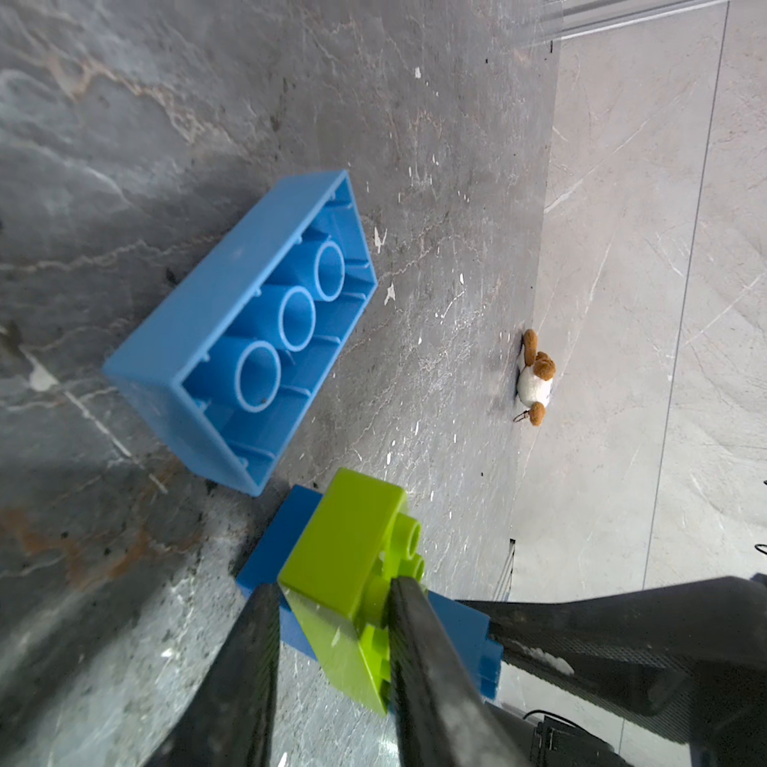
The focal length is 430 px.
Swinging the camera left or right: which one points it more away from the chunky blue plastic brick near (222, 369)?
Right
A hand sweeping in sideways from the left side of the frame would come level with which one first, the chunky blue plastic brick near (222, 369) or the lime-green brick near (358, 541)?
The chunky blue plastic brick
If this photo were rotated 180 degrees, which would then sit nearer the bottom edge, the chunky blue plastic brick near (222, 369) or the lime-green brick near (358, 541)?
The chunky blue plastic brick
